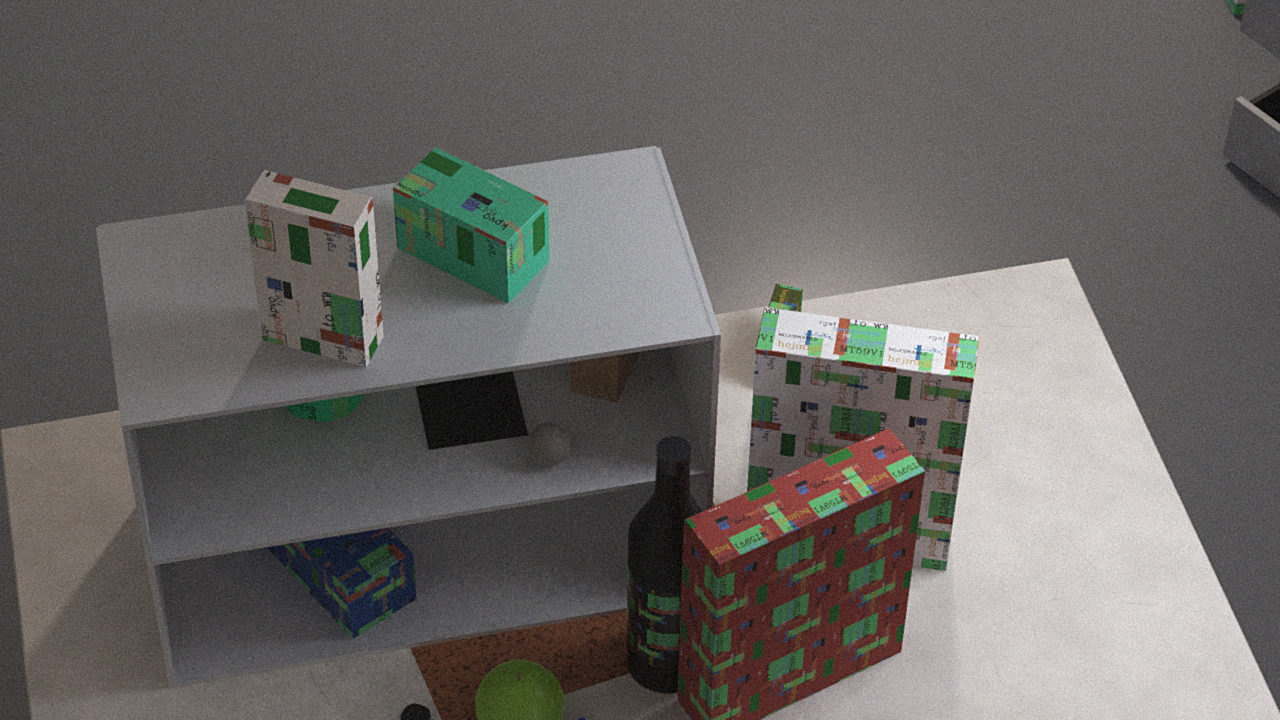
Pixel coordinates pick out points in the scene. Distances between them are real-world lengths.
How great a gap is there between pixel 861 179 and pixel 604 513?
1.35 meters

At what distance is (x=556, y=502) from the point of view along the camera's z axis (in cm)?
278.7

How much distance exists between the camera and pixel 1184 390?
3760 mm

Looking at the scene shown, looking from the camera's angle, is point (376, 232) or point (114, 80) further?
point (114, 80)

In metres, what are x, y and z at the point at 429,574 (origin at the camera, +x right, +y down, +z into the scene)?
(-0.200, 0.204, 2.725)

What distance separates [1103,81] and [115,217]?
1431 mm

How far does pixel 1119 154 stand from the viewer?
4064 millimetres

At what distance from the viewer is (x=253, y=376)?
2.41 m

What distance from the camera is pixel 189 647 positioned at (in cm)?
266.4

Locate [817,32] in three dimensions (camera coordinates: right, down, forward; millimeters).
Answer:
(262, -484, 4234)

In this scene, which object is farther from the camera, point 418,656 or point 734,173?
point 734,173

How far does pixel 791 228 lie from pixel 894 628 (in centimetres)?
138.4

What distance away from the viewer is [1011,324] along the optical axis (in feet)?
9.73

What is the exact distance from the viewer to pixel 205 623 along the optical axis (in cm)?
268.3

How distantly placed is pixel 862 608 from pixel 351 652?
0.48 m

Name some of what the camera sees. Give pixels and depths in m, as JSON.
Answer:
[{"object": "bottle", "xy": [659, 570], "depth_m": 2.510}, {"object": "box", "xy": [861, 398], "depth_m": 2.585}]

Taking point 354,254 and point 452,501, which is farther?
point 452,501

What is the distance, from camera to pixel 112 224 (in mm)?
2529
